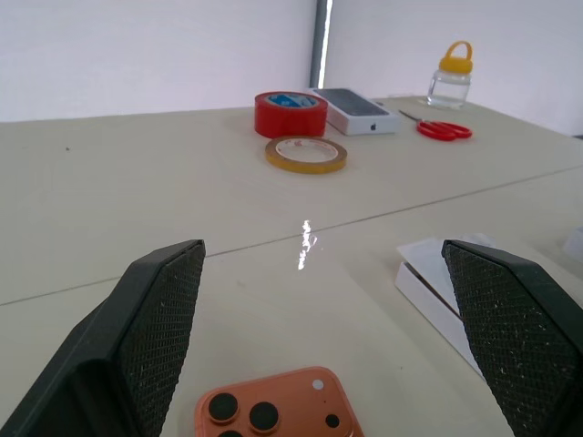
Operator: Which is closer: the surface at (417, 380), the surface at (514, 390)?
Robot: The surface at (514, 390).
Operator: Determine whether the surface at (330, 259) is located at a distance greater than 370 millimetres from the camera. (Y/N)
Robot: N.
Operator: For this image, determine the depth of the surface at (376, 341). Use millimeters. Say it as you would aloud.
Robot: Two hundred twenty-six millimetres.
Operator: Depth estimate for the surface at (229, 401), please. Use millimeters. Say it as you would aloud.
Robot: One hundred seventy-three millimetres.
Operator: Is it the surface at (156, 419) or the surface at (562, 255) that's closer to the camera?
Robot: The surface at (156, 419).
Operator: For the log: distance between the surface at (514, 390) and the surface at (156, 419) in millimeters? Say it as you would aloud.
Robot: Seventy-one millimetres.
